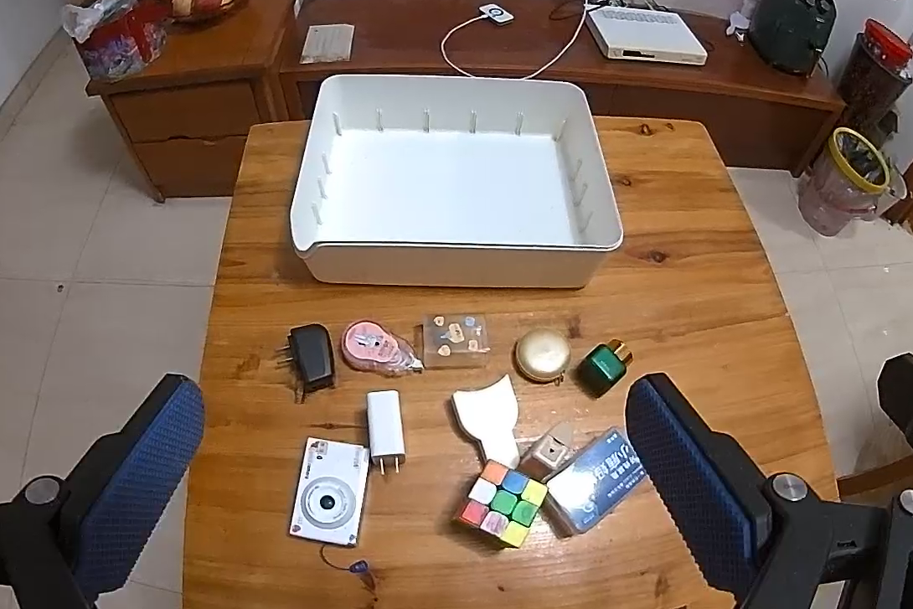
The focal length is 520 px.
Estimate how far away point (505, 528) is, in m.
0.326
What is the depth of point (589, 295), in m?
0.499
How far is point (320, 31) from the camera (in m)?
1.286
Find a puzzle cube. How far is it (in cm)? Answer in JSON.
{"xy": [499, 504], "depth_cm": 33.7}
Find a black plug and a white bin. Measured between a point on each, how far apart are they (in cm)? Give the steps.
Black plug: at (313, 358), depth ≈ 43.9 cm
White bin: at (326, 209), depth ≈ 56.1 cm
Offset across the image ≈ 13.6 cm
Depth offset = 56.1 − 43.9 = 12.2 cm
Straight-line distance = √(offset across the image² + depth offset²) = √(13.6² + 12.2²) = 18.3 cm
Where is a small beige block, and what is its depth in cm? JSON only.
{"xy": [545, 450], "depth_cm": 35.5}
